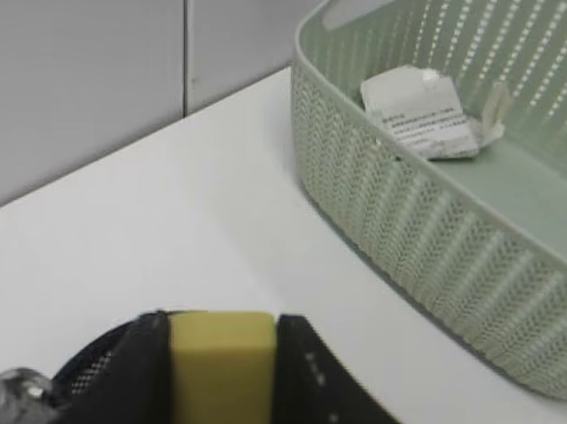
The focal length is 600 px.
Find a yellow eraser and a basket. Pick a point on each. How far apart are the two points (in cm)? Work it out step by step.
Yellow eraser: pixel (223, 352), depth: about 10.7 cm
Basket: pixel (488, 238), depth: about 21.2 cm
Offset in the image plane: about 9.7 cm
Depth offset = 21.2 - 10.7 = 10.5 cm
Straight-line distance = sqrt(offset in the image plane^2 + depth offset^2) = sqrt(9.7^2 + 10.5^2) = 14.3 cm
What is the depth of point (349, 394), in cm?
8.7
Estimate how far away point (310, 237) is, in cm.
30.6
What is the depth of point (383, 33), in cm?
33.0
